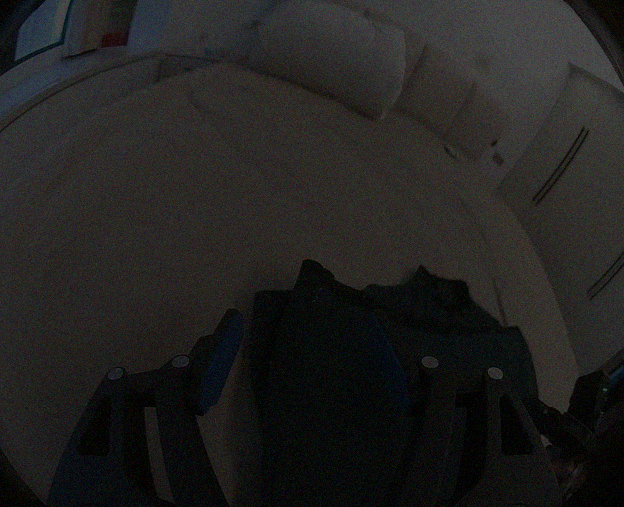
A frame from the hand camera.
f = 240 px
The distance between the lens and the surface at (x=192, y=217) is 216 mm.
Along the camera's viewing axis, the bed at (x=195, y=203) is 228 mm out.
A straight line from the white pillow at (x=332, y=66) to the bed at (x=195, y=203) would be 801 mm long.
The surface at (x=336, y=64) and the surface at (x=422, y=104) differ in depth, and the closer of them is the surface at (x=336, y=64).
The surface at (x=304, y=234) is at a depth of 261 mm.
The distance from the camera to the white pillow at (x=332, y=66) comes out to 684 mm.
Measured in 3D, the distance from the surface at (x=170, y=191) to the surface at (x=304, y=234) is 155 mm.
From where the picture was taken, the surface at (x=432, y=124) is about 1368 mm away.
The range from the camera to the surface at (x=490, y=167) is 1656 mm.
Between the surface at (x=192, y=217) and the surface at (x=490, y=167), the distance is 2455 mm.
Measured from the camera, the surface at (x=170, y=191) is 223 mm away.
